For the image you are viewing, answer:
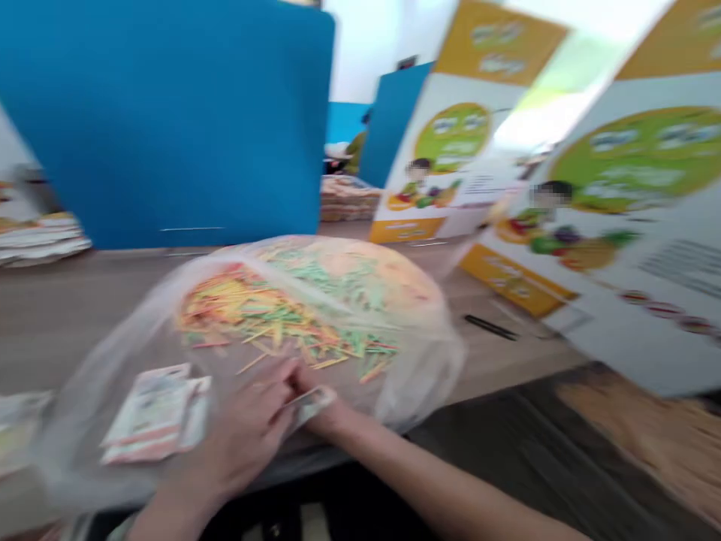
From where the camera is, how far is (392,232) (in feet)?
2.593

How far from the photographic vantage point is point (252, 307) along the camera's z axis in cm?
42.8

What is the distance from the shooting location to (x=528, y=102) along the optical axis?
1.431 metres

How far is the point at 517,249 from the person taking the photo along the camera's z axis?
2.028ft

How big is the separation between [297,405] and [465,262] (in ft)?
2.097

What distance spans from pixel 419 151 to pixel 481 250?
14.50 inches

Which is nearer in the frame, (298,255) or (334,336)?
(334,336)

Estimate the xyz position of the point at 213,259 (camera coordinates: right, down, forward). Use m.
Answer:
(-0.312, -0.031, 0.448)

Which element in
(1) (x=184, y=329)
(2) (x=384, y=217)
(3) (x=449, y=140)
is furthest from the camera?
(2) (x=384, y=217)

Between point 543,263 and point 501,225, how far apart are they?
0.152 metres

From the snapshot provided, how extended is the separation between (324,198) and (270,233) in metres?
0.292

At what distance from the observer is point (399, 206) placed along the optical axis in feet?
2.337

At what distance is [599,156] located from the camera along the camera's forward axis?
0.472 meters

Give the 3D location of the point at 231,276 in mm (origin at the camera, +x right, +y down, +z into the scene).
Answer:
(-272, 16, 451)

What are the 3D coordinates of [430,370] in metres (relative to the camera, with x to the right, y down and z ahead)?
(0.107, 0.212, 0.402)

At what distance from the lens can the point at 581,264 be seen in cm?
52.9

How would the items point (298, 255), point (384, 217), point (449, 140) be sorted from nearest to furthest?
point (298, 255) → point (449, 140) → point (384, 217)

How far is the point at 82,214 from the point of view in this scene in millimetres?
505

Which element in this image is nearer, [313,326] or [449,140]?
[313,326]

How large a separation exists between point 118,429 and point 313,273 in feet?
1.315

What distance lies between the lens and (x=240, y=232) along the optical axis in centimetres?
60.8

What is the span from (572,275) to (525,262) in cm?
8.6
